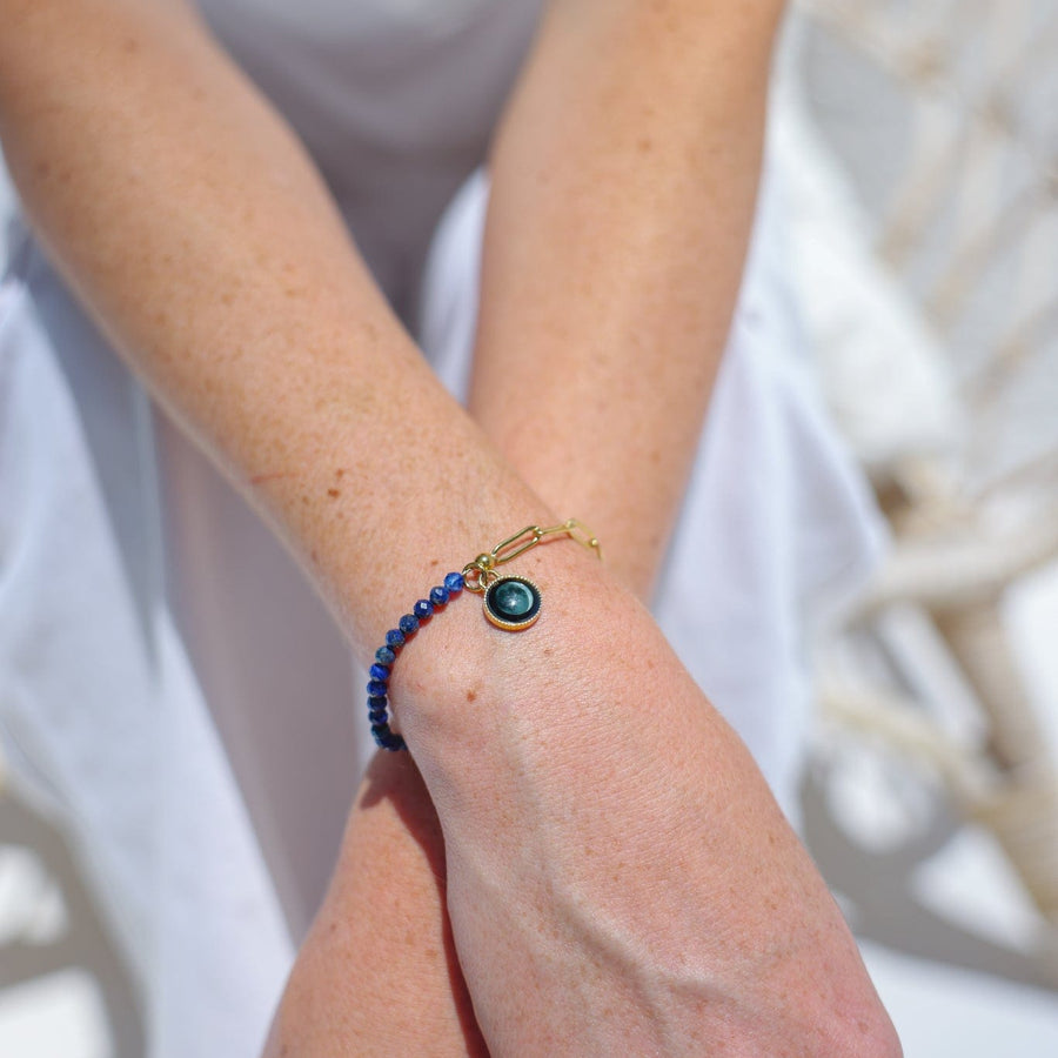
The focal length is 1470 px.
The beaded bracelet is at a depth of 307 millimetres.
